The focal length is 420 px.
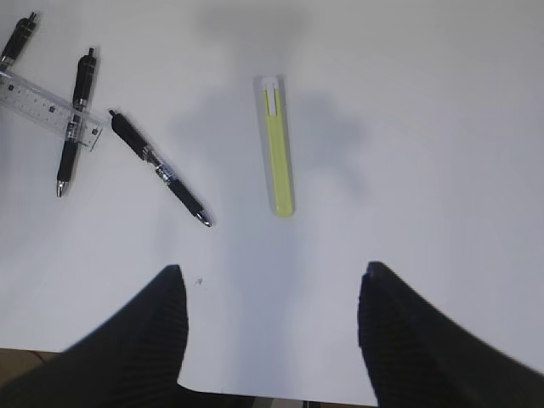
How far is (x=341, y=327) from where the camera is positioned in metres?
0.367

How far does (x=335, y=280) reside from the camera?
0.370 m

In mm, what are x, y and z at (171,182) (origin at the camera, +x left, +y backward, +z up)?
(94, -386, 5)

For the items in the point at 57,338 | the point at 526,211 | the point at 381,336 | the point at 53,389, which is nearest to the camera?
the point at 53,389

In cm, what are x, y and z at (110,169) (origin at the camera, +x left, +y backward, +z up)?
(15.8, -40.4, 1.7)

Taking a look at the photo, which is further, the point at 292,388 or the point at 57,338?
the point at 57,338

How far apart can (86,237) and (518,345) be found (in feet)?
1.297

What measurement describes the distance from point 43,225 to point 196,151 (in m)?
0.168

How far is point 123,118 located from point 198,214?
0.119 m

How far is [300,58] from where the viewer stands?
1.270 ft

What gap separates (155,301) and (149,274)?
1.036ft

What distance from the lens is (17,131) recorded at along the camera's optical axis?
1.376 feet

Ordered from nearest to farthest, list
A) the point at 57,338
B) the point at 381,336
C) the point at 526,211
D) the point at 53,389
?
the point at 53,389
the point at 381,336
the point at 526,211
the point at 57,338

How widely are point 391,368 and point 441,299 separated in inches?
11.55

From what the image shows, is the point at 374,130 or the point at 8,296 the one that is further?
the point at 8,296

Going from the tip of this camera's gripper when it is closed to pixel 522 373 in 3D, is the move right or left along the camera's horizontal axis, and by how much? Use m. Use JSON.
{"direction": "right", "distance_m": 0.041}

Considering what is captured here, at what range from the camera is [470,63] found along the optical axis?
367mm

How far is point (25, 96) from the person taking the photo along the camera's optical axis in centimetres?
41.7

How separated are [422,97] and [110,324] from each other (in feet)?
1.135

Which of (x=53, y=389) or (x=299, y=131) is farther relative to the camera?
(x=299, y=131)

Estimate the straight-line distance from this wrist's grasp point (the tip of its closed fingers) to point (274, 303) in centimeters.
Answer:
26.7

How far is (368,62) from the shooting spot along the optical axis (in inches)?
14.90

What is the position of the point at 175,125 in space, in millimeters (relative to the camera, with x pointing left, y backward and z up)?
(93, -399, 59)

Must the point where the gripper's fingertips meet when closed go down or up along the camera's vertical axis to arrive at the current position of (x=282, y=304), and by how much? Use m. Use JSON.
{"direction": "down", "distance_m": 0.080}

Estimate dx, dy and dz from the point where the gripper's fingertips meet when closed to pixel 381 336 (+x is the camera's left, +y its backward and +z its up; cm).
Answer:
(-2.7, 2.2, -1.0)

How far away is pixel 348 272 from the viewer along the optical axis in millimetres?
369

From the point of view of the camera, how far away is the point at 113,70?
0.410 metres
